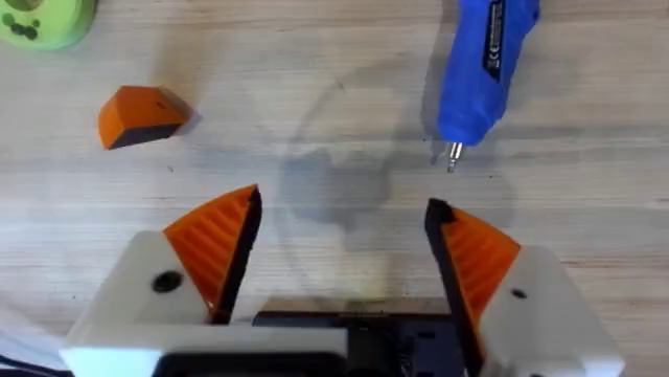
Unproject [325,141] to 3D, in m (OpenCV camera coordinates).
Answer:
(-0.011, -0.034, 0.316)

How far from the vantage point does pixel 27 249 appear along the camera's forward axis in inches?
13.81

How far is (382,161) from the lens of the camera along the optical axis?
0.316 meters

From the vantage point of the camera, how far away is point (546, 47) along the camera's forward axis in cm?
29.1

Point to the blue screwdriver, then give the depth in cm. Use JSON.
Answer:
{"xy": [481, 65], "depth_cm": 25.6}

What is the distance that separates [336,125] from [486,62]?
0.121 metres

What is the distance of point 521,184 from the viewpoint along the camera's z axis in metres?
0.314

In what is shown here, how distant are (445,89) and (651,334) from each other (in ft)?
0.947

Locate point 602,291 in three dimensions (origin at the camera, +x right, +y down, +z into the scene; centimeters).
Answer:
(22.7, 9.4, 32.9)

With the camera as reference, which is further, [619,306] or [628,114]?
[619,306]

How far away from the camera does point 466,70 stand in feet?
0.852

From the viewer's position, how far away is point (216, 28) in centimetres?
30.1

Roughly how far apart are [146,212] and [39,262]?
11.9 cm

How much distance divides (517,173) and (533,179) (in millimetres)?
14

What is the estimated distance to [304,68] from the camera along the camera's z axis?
11.97 inches

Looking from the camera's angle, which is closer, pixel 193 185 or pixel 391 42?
pixel 391 42

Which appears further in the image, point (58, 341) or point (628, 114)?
point (58, 341)

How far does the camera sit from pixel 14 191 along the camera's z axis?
33.9 cm
